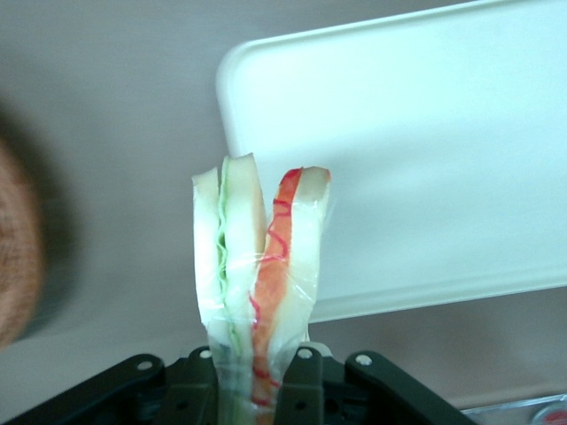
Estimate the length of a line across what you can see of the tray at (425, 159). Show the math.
Real size ≈ 27.3 cm
Opposite edges: (387, 18), (429, 304)
Size in pixels = sqrt((429 - 387)^2 + (304 - 18)^2) = 289 px
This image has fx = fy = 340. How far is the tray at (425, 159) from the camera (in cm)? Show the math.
Distance from the camera = focal length * real size / size in pixels = 340 * 27.3 / 289 = 32.1 cm
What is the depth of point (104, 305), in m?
0.36
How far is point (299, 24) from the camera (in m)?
0.28
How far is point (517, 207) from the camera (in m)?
0.32
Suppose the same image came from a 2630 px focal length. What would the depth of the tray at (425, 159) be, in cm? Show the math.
Distance from the camera = focal length * real size / size in pixels = 2630 * 27.3 / 289 = 248.4 cm
